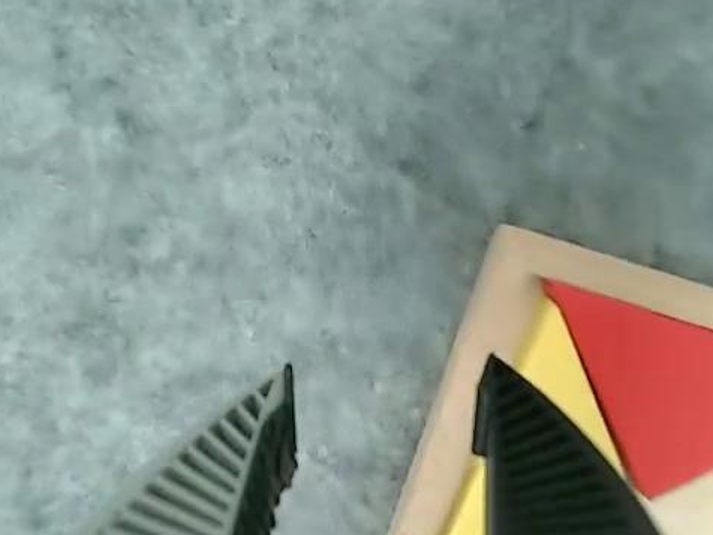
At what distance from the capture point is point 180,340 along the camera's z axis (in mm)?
172

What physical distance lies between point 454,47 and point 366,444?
103mm

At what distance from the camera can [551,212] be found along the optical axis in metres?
0.173

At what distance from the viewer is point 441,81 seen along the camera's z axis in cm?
16.4

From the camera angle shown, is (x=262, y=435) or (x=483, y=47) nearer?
(x=262, y=435)

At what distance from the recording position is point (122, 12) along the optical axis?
0.156m

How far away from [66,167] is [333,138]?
0.207 feet

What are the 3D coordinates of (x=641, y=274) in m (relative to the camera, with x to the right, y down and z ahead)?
(0.071, 0.002, 0.169)

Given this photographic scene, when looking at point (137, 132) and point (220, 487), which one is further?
point (137, 132)

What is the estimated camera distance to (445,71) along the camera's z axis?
164mm

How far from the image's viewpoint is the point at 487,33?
163 mm

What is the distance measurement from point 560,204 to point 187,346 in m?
0.102

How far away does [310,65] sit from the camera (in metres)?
0.162

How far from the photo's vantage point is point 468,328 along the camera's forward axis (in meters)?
0.171

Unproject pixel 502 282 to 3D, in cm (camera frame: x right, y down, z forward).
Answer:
(3.6, 0.4, 16.8)

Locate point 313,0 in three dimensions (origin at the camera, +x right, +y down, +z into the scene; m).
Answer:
(-0.010, -0.061, 0.159)

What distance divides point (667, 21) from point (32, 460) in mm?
193

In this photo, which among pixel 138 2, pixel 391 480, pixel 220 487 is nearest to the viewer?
pixel 220 487

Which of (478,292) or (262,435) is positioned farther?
(478,292)

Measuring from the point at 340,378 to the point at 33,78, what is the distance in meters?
0.102

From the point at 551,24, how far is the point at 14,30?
0.123 metres

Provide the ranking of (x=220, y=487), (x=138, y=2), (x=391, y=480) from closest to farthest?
(x=220, y=487)
(x=138, y=2)
(x=391, y=480)

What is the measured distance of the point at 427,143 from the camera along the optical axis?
0.167 meters
